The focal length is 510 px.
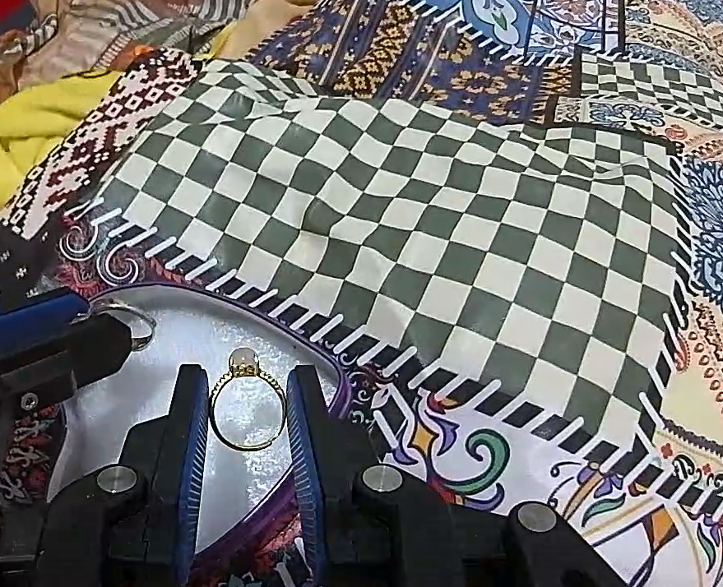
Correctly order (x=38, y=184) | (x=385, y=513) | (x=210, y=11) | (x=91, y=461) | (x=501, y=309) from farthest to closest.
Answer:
(x=210, y=11) → (x=38, y=184) → (x=501, y=309) → (x=91, y=461) → (x=385, y=513)

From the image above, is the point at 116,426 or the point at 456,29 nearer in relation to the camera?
the point at 116,426

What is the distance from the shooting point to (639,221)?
0.18 metres

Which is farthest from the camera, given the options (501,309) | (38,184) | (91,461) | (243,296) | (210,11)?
(210,11)

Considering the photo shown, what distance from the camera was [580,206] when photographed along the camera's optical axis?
18.1 cm

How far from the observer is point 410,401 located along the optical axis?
16.3 cm

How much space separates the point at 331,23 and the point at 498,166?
8.55 inches

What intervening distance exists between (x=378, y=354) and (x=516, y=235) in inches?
2.55

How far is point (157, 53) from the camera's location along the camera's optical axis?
0.29 meters

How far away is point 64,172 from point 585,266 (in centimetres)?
25.6

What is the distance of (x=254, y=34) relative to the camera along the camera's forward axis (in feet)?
1.30

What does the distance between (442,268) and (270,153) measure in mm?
90

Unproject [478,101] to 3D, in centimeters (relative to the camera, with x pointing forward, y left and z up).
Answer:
(31.8, -8.3, 12.4)

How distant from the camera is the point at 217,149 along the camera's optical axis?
0.21 metres

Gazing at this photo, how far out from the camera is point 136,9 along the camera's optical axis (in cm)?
63.2

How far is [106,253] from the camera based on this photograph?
193 mm

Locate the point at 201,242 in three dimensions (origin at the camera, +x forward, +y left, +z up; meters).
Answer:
(0.199, 0.065, 0.021)

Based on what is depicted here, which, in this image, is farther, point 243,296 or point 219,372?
point 243,296

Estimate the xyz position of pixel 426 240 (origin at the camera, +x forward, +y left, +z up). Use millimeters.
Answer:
(183, -24, 19)

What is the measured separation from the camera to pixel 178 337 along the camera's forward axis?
162 millimetres

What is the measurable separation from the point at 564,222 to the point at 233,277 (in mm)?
129

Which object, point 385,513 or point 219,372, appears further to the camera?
point 219,372

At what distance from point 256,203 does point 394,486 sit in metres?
0.15
